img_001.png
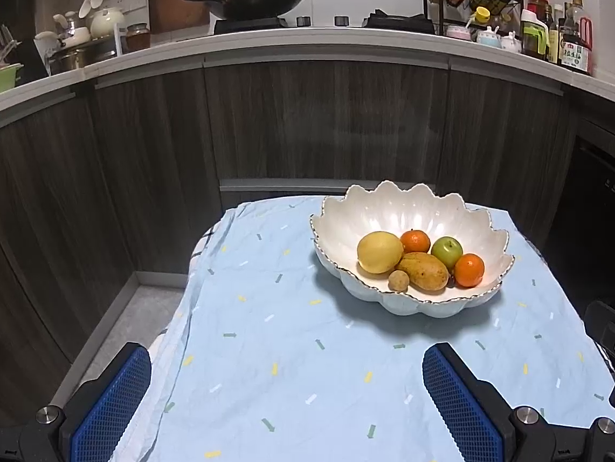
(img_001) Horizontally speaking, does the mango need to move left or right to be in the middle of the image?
left

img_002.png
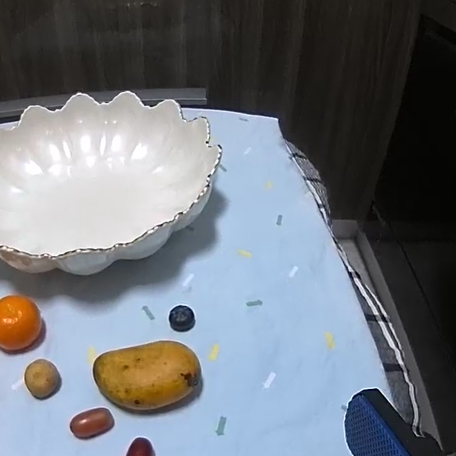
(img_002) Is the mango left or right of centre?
left

